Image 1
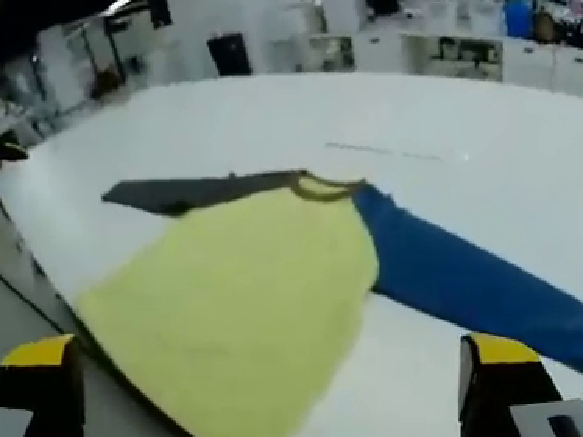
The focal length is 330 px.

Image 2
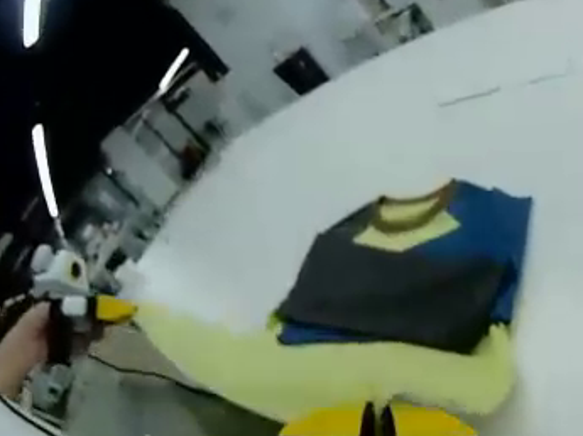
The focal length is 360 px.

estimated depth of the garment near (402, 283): 14 in
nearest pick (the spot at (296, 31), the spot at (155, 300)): the spot at (155, 300)
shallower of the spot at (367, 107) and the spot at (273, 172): the spot at (367, 107)
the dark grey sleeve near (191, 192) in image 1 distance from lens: 25 in
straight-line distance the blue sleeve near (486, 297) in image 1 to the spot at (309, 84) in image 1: 40 in
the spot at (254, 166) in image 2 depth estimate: 50 in
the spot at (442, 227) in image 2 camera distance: 15 in
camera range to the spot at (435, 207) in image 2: 16 in
